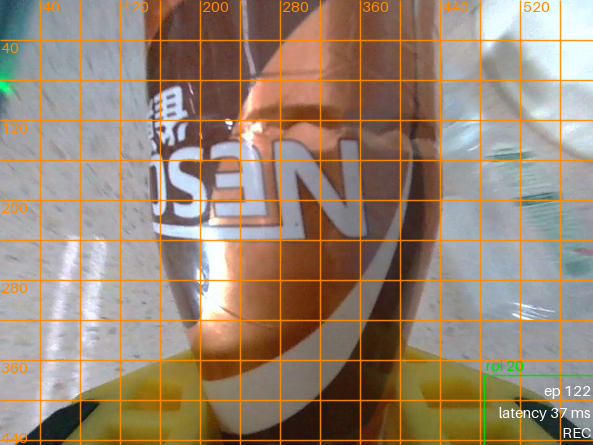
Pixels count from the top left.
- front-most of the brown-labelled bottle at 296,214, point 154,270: brown-labelled bottle at 296,214
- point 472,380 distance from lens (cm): 6.9
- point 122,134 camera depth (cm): 22.1
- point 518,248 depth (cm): 16.6
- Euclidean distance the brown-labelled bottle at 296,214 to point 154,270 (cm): 16.9
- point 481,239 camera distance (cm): 23.4
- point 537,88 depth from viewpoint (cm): 24.7
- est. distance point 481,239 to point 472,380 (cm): 18.8
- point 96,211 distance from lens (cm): 20.5
